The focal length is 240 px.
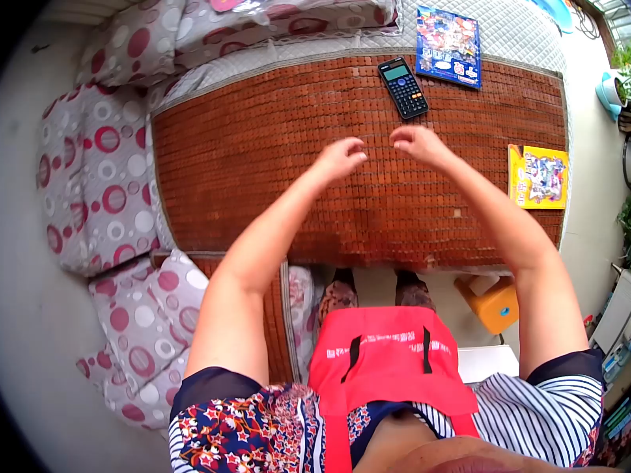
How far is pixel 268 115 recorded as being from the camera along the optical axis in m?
0.630

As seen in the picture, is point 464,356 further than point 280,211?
Yes

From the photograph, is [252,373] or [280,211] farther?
[280,211]

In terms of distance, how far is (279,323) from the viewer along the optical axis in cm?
90.1

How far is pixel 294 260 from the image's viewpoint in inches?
33.09

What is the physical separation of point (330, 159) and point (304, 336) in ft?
2.487

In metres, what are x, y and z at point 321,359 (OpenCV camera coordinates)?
(0.011, 0.343, 0.616)

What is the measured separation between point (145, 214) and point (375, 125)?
3.145 ft

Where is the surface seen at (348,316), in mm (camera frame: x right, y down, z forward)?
(102, 251, 728)

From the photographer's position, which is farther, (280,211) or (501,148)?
(501,148)

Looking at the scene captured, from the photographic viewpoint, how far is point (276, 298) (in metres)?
0.864

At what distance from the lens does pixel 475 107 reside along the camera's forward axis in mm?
481

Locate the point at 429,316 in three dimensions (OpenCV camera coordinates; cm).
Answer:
(33.6, 24.0, 63.7)

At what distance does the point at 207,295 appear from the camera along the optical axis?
27.4cm

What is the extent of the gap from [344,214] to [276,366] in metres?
0.756

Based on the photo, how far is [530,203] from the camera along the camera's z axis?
51.0 centimetres

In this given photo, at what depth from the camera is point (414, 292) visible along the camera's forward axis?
0.794 m

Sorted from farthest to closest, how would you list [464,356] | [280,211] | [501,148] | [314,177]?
1. [464,356]
2. [501,148]
3. [314,177]
4. [280,211]

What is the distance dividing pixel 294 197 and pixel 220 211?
0.512m

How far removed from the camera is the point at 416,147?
1.229 ft

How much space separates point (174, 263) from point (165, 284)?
0.096 meters

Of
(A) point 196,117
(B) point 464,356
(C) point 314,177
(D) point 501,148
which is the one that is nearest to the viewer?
(C) point 314,177

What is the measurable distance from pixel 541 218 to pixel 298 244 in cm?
81.3
